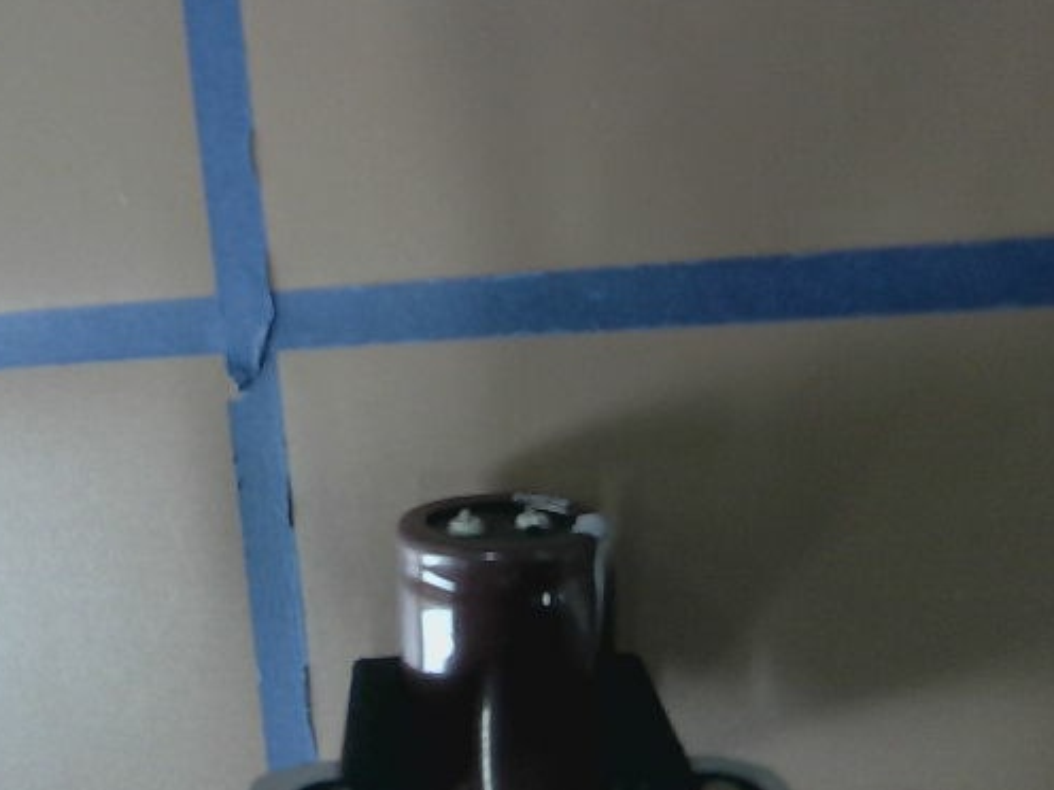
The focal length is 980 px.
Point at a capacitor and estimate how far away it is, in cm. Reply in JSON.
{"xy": [504, 576], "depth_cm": 13.2}
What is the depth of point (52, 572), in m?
0.181
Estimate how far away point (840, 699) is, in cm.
15.0
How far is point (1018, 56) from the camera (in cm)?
13.3
